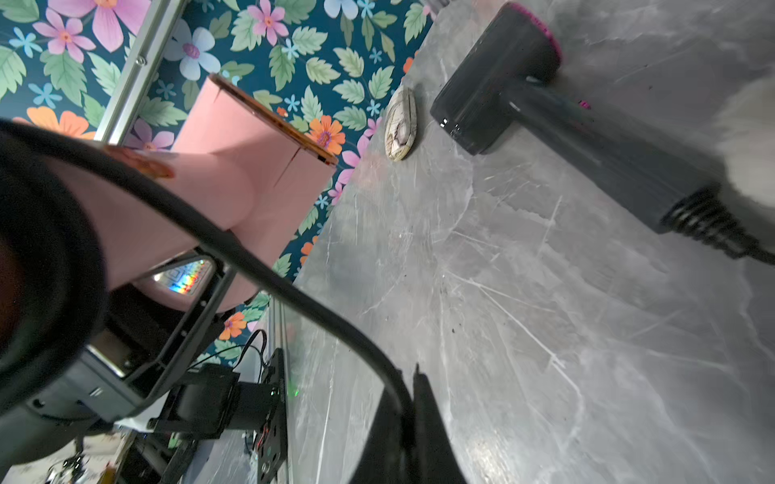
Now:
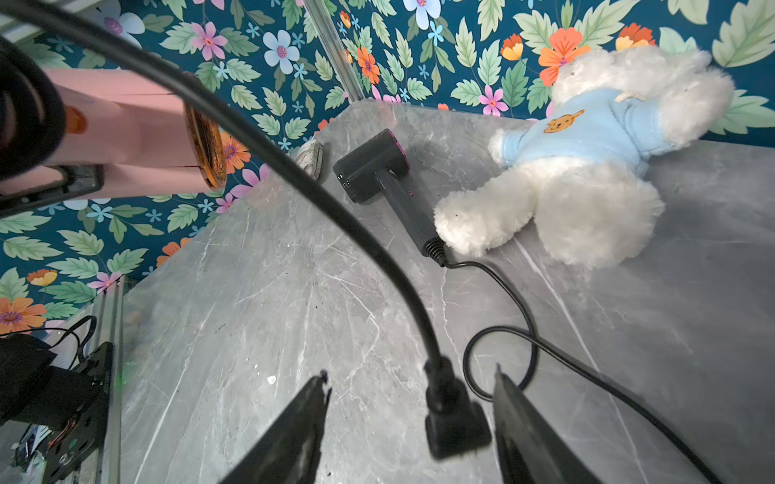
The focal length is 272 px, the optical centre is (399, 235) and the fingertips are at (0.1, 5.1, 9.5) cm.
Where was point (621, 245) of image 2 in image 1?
out of view
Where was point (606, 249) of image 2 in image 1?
out of view
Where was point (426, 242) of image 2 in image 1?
[675, 206]
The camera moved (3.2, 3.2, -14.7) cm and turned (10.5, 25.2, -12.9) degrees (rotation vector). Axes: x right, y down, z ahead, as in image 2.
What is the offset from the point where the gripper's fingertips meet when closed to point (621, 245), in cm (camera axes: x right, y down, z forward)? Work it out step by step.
Match in image 1: out of view, so can't triangulate
Estimated depth ≈ 16.6 cm
Right of the camera = (x - centre x) × depth / focal length = (621 - 399) × 16.6 / 272 = 13.5 cm
Down from the camera = (y - centre y) × depth / focal length = (245 - 235) × 16.6 / 272 = 0.6 cm
From the fingertips = (right, down, depth) - fingertips = (13.5, 0.6, 16.6) - (0.1, 5.1, 9.5) = (13.4, -4.5, 7.1) cm
Would the fingertips close on that exact spot? no
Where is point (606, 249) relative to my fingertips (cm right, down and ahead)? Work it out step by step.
Match in image 1: out of view, so can't triangulate
Estimated depth ≈ 16.9 cm
Right of the camera = (x - centre x) × depth / focal length = (606 - 399) × 16.9 / 272 = 12.9 cm
Down from the camera = (y - centre y) × depth / focal length = (249 - 235) × 16.9 / 272 = 0.9 cm
From the fingertips = (right, down, depth) - fingertips = (12.9, 0.9, 16.9) - (0.1, 5.1, 9.5) = (12.8, -4.2, 7.4) cm
Would the fingertips close on that exact spot? no
